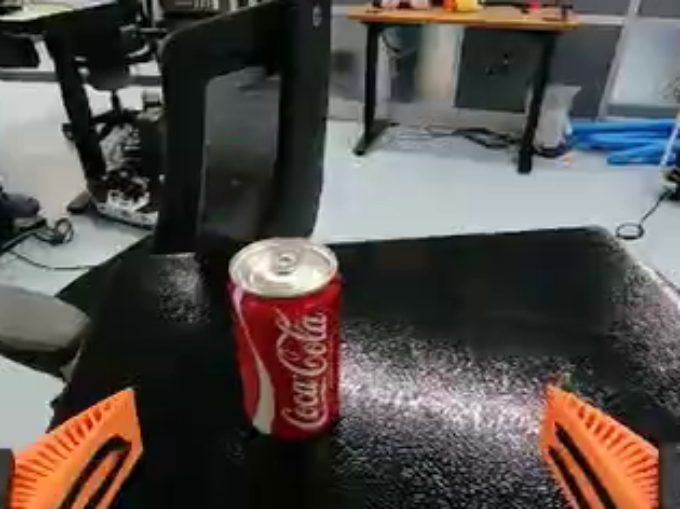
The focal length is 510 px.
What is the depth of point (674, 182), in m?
2.402
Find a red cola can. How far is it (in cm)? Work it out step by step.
Pixel: (288, 341)
Edge pixels: (236, 338), (337, 338)
Size in pixels = 337 - 236 = 101 px
Real size ≈ 5.6 cm
Depth = focal length × real size / size in pixels = 510 × 5.6 / 101 = 28.3 cm
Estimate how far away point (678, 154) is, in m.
2.462
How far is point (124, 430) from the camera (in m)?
0.176
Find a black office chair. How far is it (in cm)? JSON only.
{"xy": [242, 119], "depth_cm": 59.4}
